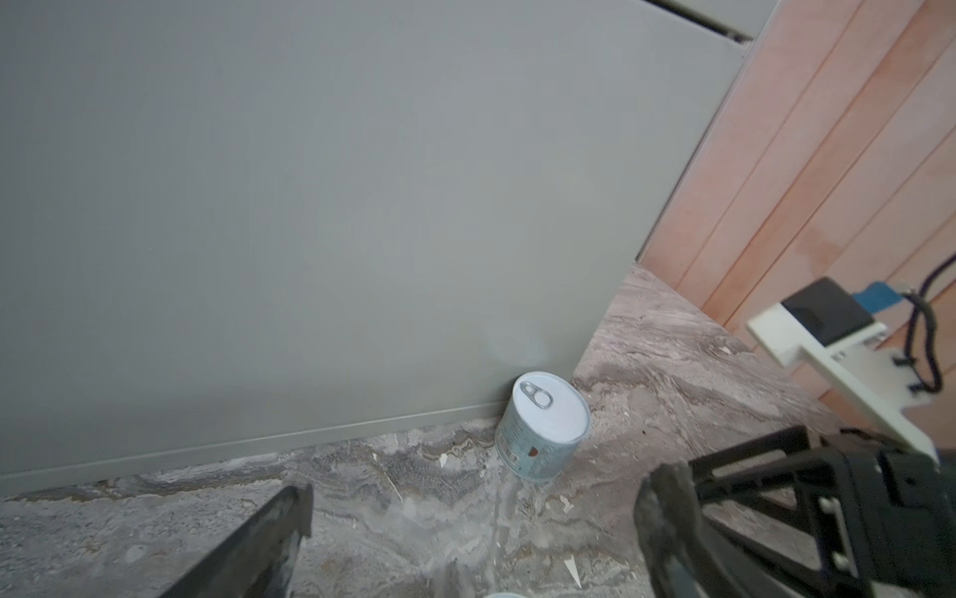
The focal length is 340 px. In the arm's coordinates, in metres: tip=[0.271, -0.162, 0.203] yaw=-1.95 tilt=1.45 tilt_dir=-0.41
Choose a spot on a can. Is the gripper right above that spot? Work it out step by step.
Can: pixel (545, 422)
Going straight down, the gripper lands: below the picture
Error right in the picture: about 0.100 m
Error up in the picture: about 0.142 m
Picture right, in the arm's axes = (cos(yaw), sin(yaw)) = (cos(-1.95), sin(-1.95)) = (-0.370, -0.929)
Picture up, in the arm's axes = (-sin(yaw), cos(yaw)) = (0.929, -0.370)
Move = error right * picture right + error up * picture up = 0.100 * (-0.370, -0.929) + 0.142 * (0.929, -0.370) = (0.095, -0.145) m
Target = tip + move = (0.271, -0.162) + (0.095, -0.145) = (0.366, -0.307) m
Distance to move = sqrt(0.095^2 + (-0.145)^2) = 0.173 m
Lined up (within 0.02 m)? 0.173 >= 0.02, so no
